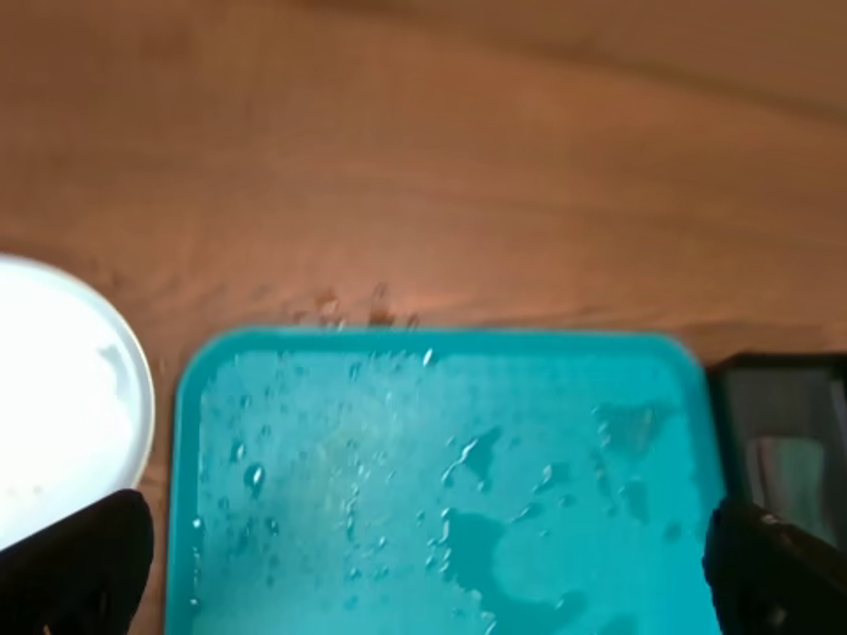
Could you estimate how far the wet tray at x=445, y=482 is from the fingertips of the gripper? roughly 31.7cm
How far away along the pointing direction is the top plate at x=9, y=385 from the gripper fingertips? roughly 20.2cm
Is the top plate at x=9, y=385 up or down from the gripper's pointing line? down
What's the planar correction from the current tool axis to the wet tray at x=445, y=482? 1.0cm to the right and 20.7cm down
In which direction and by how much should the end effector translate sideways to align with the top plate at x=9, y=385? 24.0cm to the left
